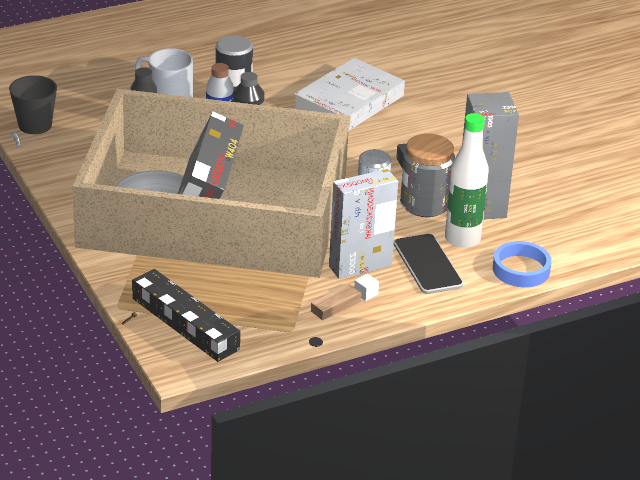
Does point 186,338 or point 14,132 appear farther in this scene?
point 14,132

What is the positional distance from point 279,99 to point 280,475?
100.3 cm

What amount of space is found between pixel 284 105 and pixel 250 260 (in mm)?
498

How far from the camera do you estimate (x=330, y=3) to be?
12.466 ft

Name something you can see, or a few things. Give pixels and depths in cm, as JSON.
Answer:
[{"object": "block", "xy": [335, 302], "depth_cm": 299.6}, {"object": "bottle", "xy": [468, 187], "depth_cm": 308.8}]

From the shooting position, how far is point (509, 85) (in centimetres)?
357.6

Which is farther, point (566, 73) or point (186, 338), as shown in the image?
point (566, 73)

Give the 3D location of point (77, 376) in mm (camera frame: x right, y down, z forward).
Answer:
(-512, 288, 4073)

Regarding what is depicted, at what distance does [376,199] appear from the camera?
3012 mm

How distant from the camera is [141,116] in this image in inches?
129.67

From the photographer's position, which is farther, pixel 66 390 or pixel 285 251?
pixel 66 390

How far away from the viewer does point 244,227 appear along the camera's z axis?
3.040m

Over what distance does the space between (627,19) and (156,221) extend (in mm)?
1206

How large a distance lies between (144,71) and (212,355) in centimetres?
67.6

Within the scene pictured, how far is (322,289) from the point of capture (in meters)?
3.051

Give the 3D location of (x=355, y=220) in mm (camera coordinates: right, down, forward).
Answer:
(56, -30, 3018)

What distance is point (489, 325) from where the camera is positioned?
4.270 meters

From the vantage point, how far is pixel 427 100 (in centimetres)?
352.2
